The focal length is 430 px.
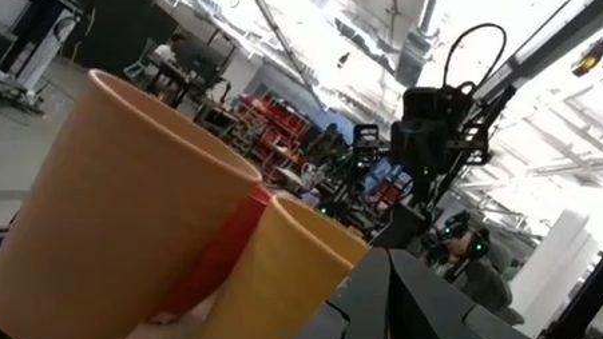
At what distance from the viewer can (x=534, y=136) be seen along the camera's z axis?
5.064 m

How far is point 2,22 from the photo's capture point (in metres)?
4.104

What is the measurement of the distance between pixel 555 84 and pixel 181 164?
443.6 cm

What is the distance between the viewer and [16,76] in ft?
14.266

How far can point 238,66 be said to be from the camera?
6.183m

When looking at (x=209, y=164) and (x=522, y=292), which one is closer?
(x=209, y=164)

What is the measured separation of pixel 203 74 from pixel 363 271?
6363 mm

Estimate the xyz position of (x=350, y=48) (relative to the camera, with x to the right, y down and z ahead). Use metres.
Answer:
(0.660, -1.571, 5.710)

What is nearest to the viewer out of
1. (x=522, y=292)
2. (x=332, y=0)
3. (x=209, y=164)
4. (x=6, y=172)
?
(x=209, y=164)

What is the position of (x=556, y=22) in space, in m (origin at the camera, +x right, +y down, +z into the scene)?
(1.365, -0.794, 2.206)

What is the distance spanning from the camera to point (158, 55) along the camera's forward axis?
6.155 m

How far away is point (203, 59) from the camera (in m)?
6.132

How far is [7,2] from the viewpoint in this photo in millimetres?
4038

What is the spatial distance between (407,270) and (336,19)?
5.909 metres

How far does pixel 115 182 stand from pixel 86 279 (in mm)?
46

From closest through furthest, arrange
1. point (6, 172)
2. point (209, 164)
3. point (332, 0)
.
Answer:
point (209, 164) < point (6, 172) < point (332, 0)

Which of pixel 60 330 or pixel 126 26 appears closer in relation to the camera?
pixel 60 330

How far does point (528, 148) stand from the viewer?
510.6 cm

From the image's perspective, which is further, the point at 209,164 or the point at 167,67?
the point at 167,67

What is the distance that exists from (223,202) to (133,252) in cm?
4.3

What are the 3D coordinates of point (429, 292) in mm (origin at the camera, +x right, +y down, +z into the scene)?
(23, 22, 74)

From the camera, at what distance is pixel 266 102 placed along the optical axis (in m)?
6.192

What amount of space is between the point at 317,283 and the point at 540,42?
2.786m
